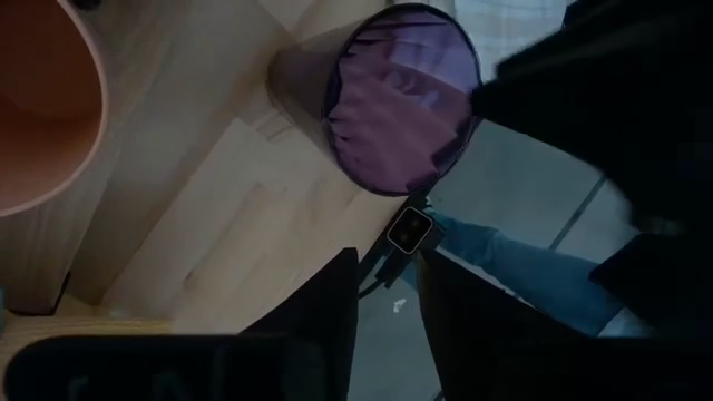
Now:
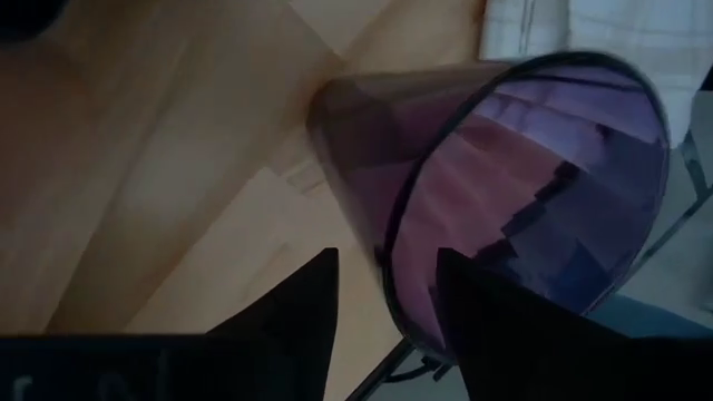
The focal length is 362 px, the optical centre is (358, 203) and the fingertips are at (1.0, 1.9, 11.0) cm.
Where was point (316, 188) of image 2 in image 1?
[280, 135]
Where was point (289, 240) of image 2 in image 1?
[261, 179]
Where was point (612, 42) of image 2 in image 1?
[489, 15]
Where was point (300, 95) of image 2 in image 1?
[259, 62]
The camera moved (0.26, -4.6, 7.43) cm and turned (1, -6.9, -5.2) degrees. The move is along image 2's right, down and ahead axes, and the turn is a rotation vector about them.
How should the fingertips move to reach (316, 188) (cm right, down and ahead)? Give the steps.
In image 1: (280, 135)
Lens distortion: small
With the camera's turn undone = (280, 135) rotated by (-1, 6.9, 5.2) degrees = (331, 138)
Shift in y = 138 - 188 = -50 px
Pixels from centre = 138 - 203 = -65 px
Depth = (focal length · move down - pixels from centre · move ahead) / shift = (362 · (-4.6) - (-65) · 7.43) / (-50) = (-1665.2 - (-482.95)) / (-50) = -1182.25 / (-50) = 23.6 cm
Right of the camera = (x - centre x) · depth / focal length = (316 - 358) · 23.6 / 362 = -2.7 cm
Down from the camera = (y - centre y) · depth / focal length = (188 - 203) · 23.6 / 362 = -1.0 cm
Offset = (right, down, depth) - fingertips = (-2.7, -1.0, 23.6) - (1.0, 1.9, 11.0) = (-3.7, -2.9, 12.6) cm
Between the fingers? no
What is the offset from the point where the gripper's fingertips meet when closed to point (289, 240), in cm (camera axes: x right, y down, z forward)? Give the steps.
In image 1: (261, 179)
Lens distortion: small
With the camera's turn undone = (261, 179) rotated by (-1, 6.9, 5.2) degrees = (309, 179)
Shift in y = 179 - 240 = -61 px
Pixels from centre = 179 - 203 = -24 px
Depth = (focal length · move down - pixels from centre · move ahead) / shift = (362 · (-4.6) - (-24) · 7.43) / (-61) = (-1665.2 - (-178.32)) / (-61) = -1486.88 / (-61) = 24.4 cm
Right of the camera = (x - centre x) · depth / focal length = (289 - 358) · 24.4 / 362 = -4.7 cm
Down from the camera = (y - centre y) · depth / focal length = (240 - 203) · 24.4 / 362 = 2.5 cm
Offset = (right, down, depth) - fingertips = (-4.7, 2.5, 24.4) - (1.0, 1.9, 11.0) = (-5.7, 0.6, 13.4) cm
Between the fingers? no
